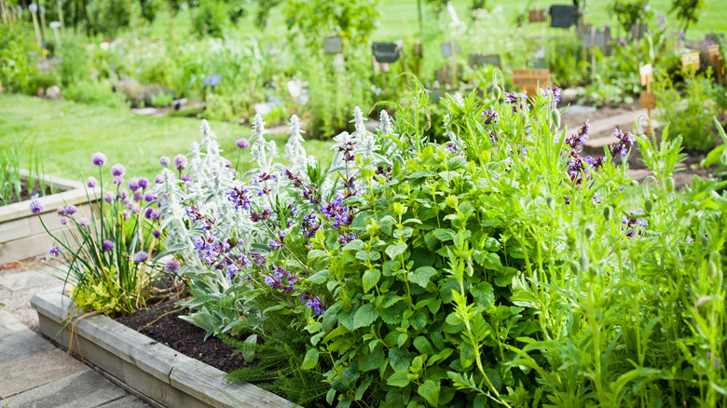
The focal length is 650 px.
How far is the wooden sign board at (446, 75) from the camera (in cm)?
674.0
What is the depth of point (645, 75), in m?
4.730
